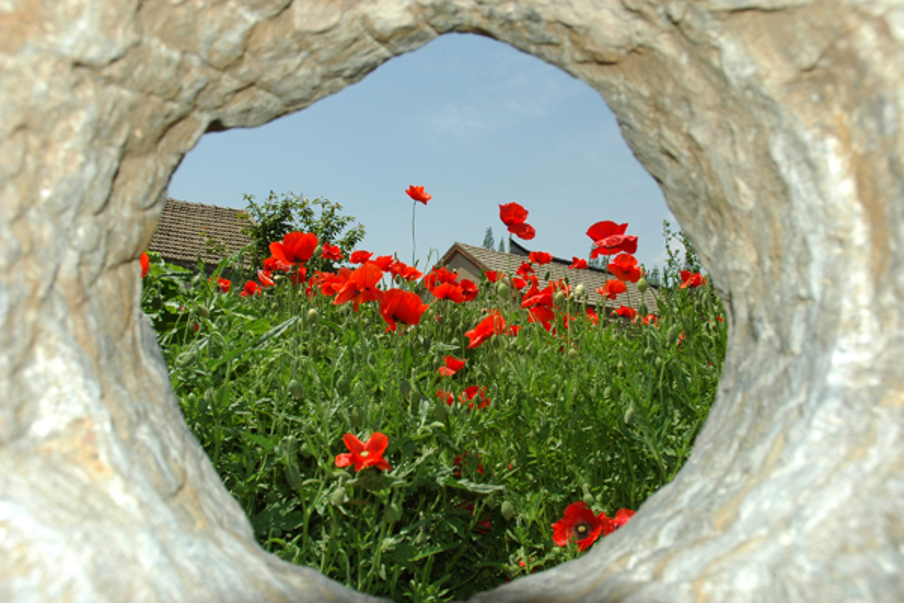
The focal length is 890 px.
Between the point at (845, 362) and the red poppy flower near (365, 453), the more distant from the lens is the red poppy flower near (365, 453).
From the point at (91, 2) to the red poppy flower near (365, 453) it is 70.7 centimeters.
The point at (20, 137) appears at a camera distance of 80.9 centimeters.
The estimated distance from the point at (20, 137) to the point at (845, 362) is 78.2 centimeters.
The picture puts the point at (91, 2) at a depth of 82.8 centimeters.
